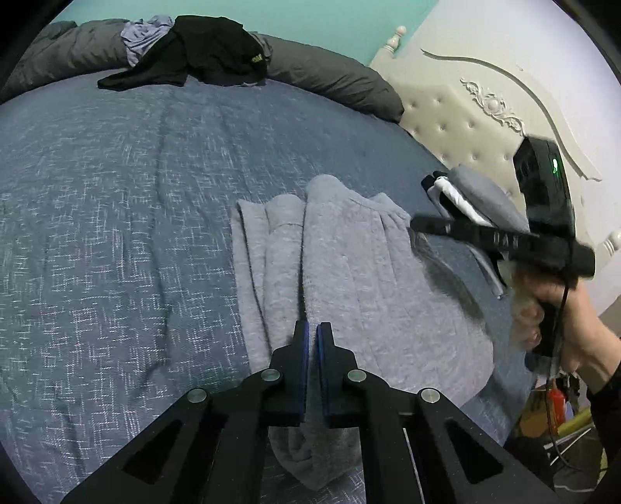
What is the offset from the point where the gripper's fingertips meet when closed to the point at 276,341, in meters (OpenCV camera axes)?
(-0.022, 0.014, 0.013)

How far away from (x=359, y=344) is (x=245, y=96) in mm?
622

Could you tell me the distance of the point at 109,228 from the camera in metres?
0.16

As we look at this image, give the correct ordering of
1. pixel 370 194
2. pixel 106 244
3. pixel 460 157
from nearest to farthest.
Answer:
pixel 106 244, pixel 370 194, pixel 460 157

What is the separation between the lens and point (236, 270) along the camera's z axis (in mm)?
202

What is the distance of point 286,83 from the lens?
65.9 cm

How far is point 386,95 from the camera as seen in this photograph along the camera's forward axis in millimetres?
799

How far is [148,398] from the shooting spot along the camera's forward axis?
0.374 ft

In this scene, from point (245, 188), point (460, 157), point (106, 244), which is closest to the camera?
point (106, 244)

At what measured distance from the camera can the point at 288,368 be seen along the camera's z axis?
84 millimetres

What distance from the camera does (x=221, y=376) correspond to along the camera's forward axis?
150mm

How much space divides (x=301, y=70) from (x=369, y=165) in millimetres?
492

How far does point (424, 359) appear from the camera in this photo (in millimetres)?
155

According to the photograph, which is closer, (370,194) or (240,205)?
(240,205)

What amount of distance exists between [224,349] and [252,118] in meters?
0.44

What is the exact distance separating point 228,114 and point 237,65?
334mm

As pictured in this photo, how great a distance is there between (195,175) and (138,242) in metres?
0.11

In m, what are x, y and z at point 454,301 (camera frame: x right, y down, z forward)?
(0.135, 0.035, 0.195)

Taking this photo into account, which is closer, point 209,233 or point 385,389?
point 385,389

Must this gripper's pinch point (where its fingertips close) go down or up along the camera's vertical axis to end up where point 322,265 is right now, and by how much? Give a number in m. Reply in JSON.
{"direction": "up", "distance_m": 0.034}

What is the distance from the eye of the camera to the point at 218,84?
18.89 inches

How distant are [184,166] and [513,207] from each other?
676 millimetres

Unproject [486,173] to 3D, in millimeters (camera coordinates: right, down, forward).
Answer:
(664, -345, 677)

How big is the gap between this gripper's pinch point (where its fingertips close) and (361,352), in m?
0.04

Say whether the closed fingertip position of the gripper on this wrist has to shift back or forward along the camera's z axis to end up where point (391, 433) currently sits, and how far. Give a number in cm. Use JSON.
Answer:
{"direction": "back", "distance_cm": 8.3}

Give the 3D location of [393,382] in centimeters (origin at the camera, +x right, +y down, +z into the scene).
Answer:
(5.4, 7.7, 13.6)
